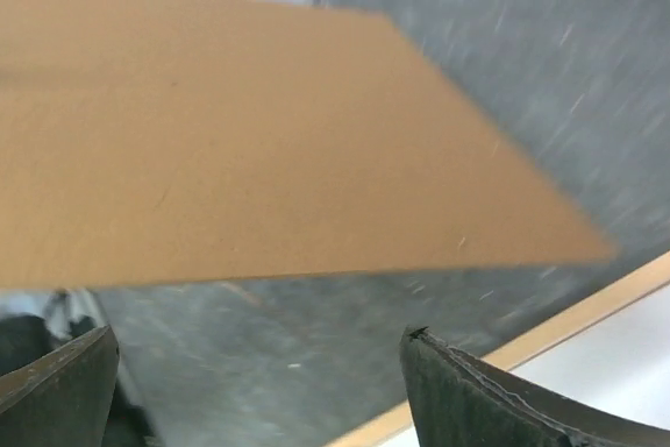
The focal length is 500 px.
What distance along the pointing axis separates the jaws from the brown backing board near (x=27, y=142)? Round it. The brown backing board near (x=27, y=142) is 10 cm ahead.
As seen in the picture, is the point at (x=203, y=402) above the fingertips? Nope.
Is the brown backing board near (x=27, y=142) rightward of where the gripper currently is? Nope
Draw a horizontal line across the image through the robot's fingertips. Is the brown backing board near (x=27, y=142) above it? Yep.
